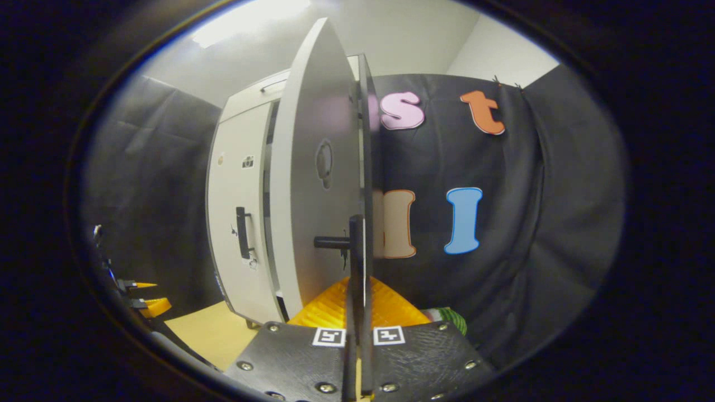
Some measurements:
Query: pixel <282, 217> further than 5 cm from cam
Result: yes
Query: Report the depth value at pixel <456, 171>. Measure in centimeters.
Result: 52.8 cm
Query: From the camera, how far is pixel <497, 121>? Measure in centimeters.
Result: 46.2 cm
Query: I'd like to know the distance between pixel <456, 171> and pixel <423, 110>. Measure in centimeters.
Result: 28.4 cm
